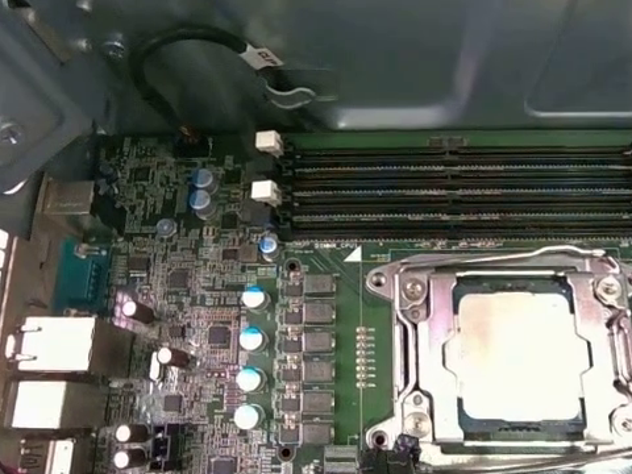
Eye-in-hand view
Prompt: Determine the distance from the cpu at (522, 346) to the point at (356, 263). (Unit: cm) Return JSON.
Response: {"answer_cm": 6.6}

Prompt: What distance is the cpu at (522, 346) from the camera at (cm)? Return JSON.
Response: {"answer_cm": 17.2}

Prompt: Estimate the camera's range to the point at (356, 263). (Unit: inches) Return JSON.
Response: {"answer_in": 7.7}

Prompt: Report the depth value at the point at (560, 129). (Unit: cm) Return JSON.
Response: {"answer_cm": 20.6}

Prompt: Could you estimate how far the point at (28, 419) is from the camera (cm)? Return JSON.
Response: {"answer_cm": 16.1}

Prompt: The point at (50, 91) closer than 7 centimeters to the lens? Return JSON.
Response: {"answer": false}

